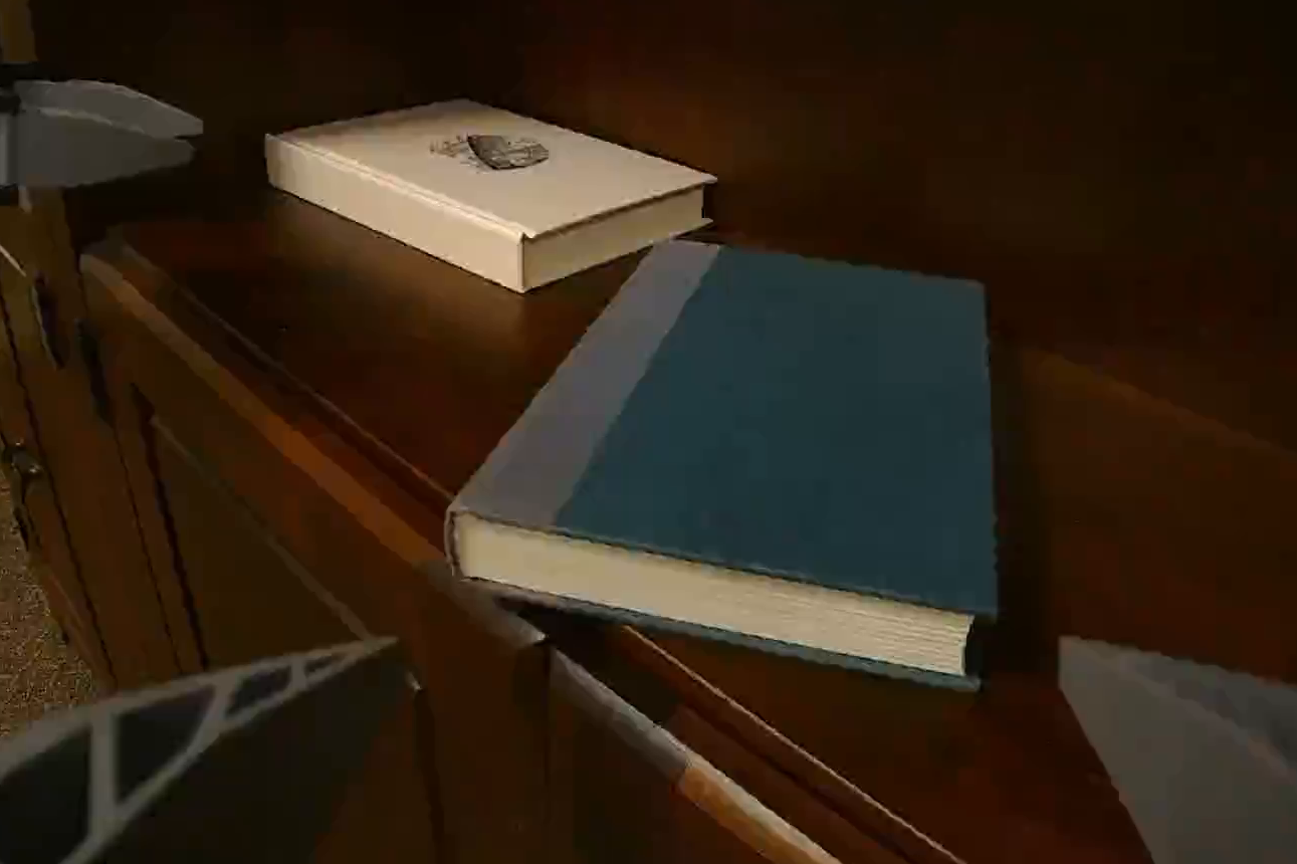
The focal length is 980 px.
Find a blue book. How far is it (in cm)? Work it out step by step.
Location: (753, 457)
Opposite edges: (535, 399), (992, 490)
Size in the image = √((992 - 535)² + (490 - 399)²) = 466 px
Real size ≈ 15.8 cm
Depth = focal length × real size / size in the image = 980 × 15.8 / 466 = 33.2 cm
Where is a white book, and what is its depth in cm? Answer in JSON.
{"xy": [521, 201], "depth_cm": 52.2}
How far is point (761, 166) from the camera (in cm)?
56.9
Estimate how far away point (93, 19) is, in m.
0.488
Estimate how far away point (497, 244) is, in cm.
49.1
